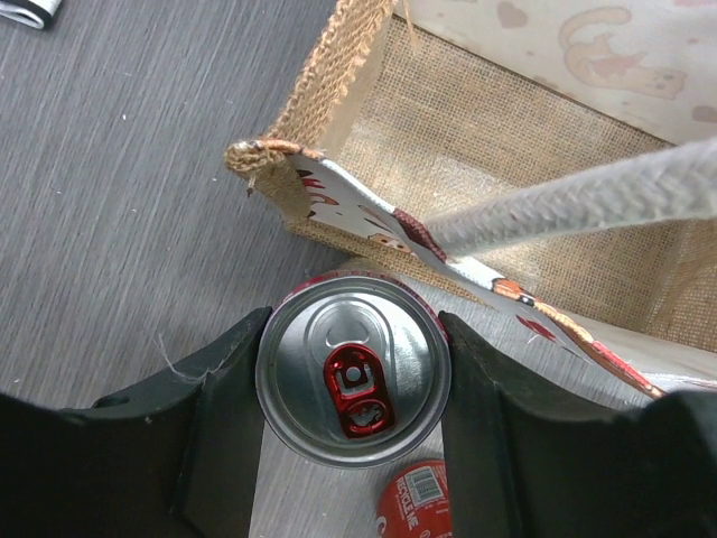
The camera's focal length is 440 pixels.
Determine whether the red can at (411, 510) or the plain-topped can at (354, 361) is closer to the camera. the plain-topped can
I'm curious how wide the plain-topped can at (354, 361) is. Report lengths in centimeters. around 5.2 cm
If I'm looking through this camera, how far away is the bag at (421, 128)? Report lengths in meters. around 0.245 m
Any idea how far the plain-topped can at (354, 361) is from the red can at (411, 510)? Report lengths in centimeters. around 13.4 cm
